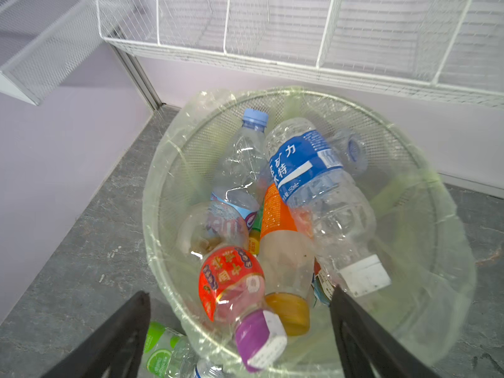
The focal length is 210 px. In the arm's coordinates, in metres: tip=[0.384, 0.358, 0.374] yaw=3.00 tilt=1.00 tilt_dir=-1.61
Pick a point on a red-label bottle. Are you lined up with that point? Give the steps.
Red-label bottle: at (230, 284)
Spot straight below the gripper: (251, 306)
Error right in the picture: about -0.015 m
Error up in the picture: about 0.014 m
Picture right, in the arm's axes = (cos(yaw), sin(yaw)) = (cos(3.00), sin(3.00)) = (-0.990, 0.141)
Picture up, in the arm's axes = (-sin(yaw), cos(yaw)) = (-0.141, -0.990)
Move = error right * picture right + error up * picture up = -0.015 * (-0.990, 0.141) + 0.014 * (-0.141, -0.990) = (0.013, -0.016) m
New position = tip + move = (0.384, 0.358) + (0.013, -0.016) = (0.397, 0.342) m
Distance to move = sqrt(0.013^2 + (-0.016)^2) = 0.021 m
Lined up (within 0.02 m)? 0.021 >= 0.02, so no
